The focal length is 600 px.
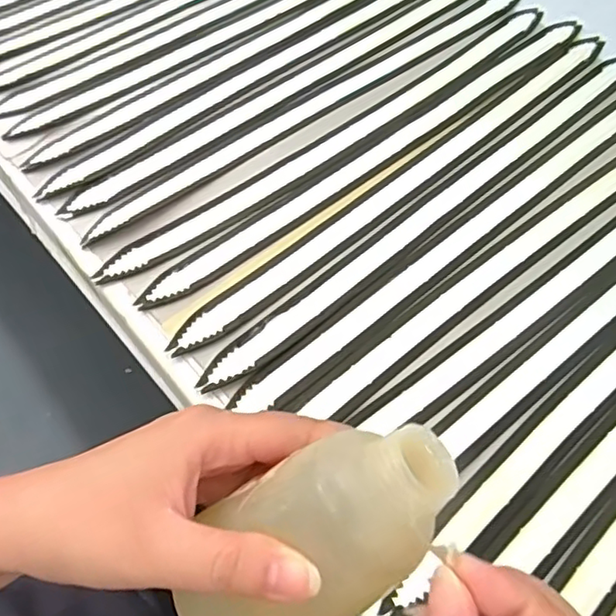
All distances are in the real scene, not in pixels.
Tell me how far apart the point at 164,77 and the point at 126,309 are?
0.937 ft

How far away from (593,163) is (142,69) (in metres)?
0.471

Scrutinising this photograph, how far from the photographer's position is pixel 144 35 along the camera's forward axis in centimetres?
67.6

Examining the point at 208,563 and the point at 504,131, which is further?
the point at 504,131

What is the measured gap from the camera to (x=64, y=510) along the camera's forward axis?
0.709 ft

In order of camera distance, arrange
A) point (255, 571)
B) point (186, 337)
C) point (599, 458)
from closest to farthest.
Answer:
point (255, 571)
point (599, 458)
point (186, 337)

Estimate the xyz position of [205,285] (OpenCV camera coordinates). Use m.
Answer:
(-0.086, -0.019, 0.502)

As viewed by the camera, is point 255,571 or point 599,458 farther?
point 599,458

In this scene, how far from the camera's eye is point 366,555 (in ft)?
0.620

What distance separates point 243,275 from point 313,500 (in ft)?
1.087

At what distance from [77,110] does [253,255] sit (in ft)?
0.863

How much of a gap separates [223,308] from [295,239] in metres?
0.094

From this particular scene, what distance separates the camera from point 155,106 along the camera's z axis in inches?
24.55

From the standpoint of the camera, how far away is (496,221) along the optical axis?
0.535 m

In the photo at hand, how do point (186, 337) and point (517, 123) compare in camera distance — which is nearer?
point (186, 337)

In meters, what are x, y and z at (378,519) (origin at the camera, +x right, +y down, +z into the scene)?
(0.022, 0.067, 0.190)

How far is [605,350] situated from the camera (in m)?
0.464

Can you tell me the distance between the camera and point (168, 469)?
0.219 metres

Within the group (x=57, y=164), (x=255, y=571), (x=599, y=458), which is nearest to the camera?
(x=255, y=571)

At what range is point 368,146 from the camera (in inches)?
22.90

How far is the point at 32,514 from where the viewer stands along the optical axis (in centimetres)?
21.9

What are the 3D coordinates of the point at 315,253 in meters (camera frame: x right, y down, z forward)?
(0.007, -0.047, 0.521)

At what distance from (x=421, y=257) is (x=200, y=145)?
9.70 inches
